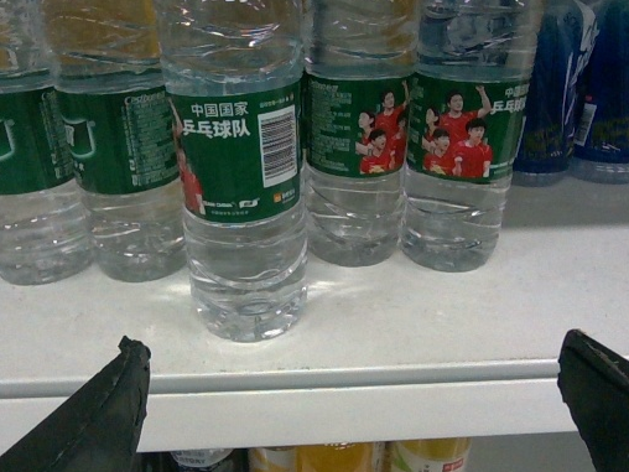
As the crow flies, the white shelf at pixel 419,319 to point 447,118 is 11 centimeters.
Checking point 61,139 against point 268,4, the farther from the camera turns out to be point 61,139.
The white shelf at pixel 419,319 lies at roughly 27 centimeters from the camera.
